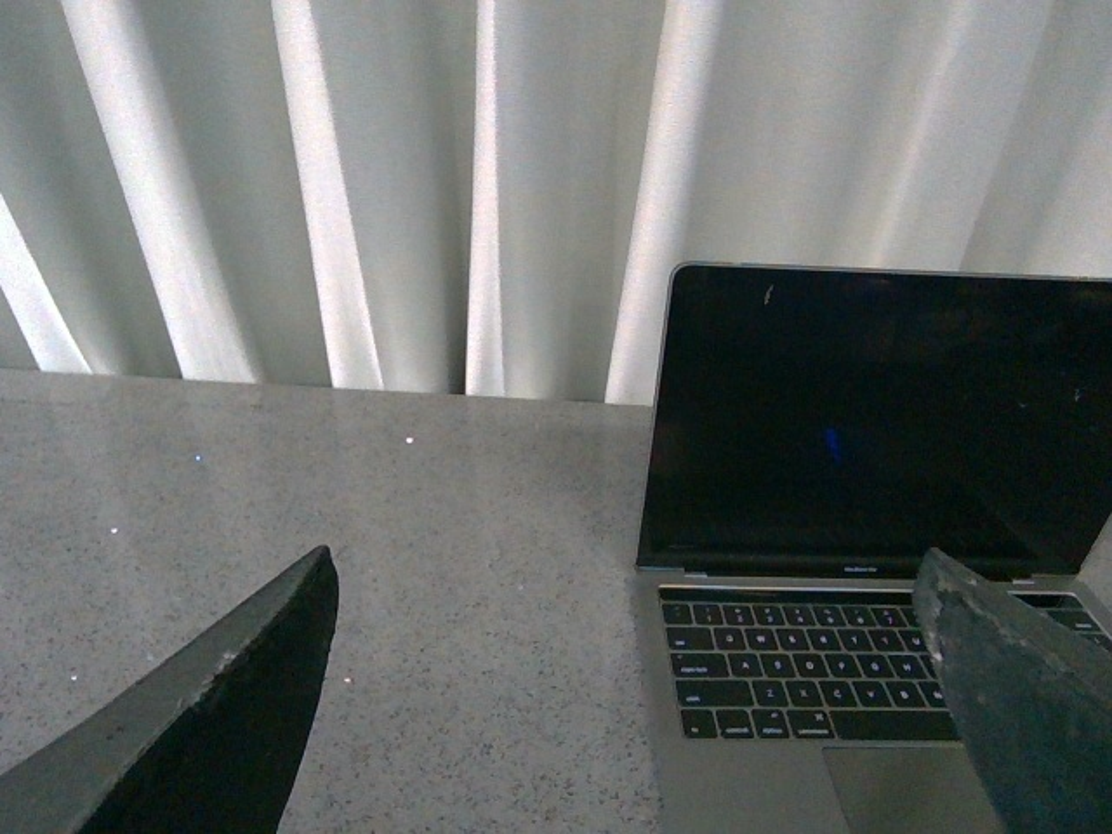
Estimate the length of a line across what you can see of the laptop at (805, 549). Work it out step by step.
Actual size ≈ 30.1 cm
Edge pixels: (640, 547), (1088, 553)
Apparent size = √((1088 − 640)² + (553 − 547)²) = 448 px
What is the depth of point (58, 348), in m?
0.65
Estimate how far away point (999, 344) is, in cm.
37.3
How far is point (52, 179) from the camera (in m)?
0.58
